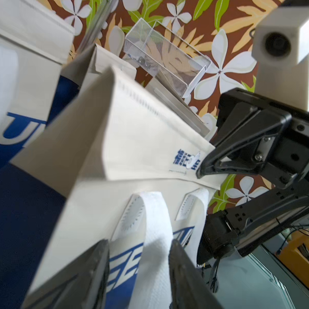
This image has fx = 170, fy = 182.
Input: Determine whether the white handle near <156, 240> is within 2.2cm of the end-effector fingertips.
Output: yes
